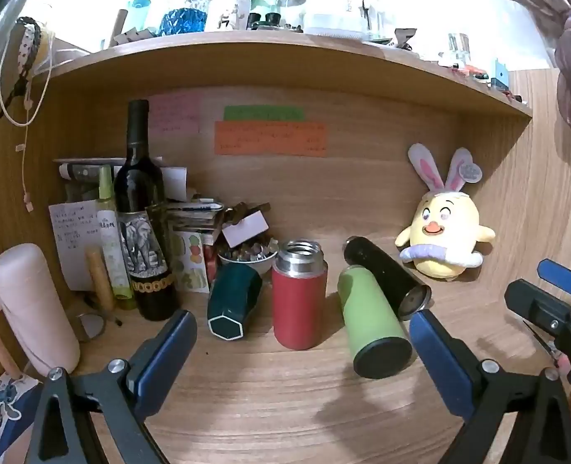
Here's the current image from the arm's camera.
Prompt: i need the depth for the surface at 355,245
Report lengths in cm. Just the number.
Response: 47.4

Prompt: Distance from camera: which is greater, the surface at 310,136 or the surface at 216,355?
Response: surface at 310,136

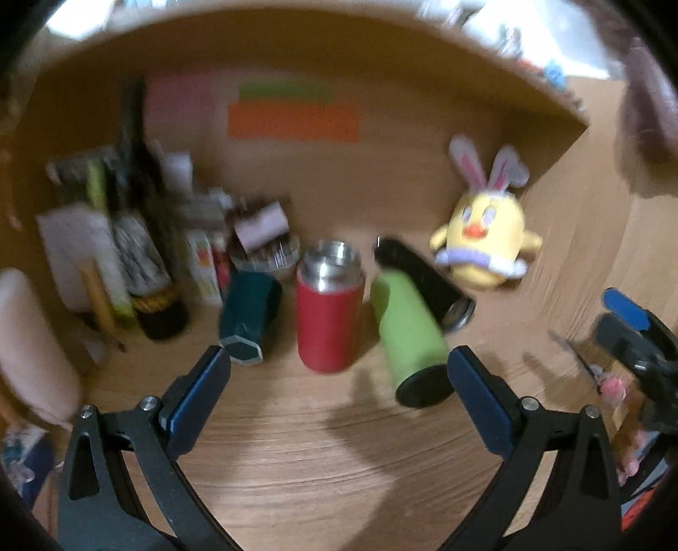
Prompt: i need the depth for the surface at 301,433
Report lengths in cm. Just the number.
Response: 20.0

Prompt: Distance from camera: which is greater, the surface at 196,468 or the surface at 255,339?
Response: surface at 255,339

